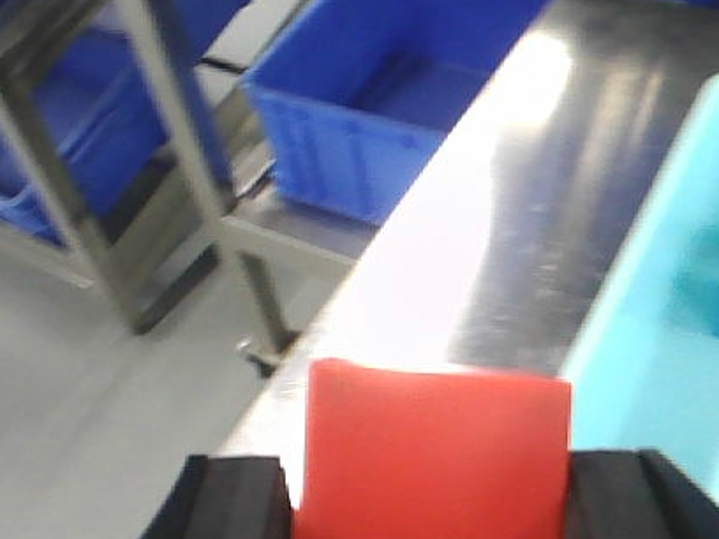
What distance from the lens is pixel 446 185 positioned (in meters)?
0.506

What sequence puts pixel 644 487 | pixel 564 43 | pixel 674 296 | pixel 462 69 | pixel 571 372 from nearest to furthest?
pixel 644 487
pixel 571 372
pixel 674 296
pixel 564 43
pixel 462 69

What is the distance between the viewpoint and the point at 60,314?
4.987ft

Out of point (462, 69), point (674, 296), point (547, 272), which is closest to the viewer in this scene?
point (674, 296)

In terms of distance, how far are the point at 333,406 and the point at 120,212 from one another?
4.612 feet

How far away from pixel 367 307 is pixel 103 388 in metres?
1.048

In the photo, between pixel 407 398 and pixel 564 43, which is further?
pixel 564 43

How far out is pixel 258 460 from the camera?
4.53 inches

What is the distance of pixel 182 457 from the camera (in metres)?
1.303

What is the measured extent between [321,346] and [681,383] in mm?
175

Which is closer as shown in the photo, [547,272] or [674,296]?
[674,296]

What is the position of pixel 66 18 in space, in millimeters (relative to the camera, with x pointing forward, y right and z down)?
(1125, -365, -315)

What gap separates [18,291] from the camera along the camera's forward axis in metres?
1.570

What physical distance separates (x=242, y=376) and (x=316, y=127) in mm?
543

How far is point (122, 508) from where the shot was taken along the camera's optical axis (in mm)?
1263

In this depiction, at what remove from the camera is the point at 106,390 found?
1.403m

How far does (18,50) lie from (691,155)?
93.6 cm

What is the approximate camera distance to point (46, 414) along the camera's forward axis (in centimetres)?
138.6

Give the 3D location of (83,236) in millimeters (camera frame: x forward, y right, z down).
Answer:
(1282, -393, -47)

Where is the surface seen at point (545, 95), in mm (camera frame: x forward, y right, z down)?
(547, 118, -111)

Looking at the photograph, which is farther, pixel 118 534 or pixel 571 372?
pixel 118 534

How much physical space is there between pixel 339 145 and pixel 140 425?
0.614 metres

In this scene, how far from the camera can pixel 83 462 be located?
1.321 metres
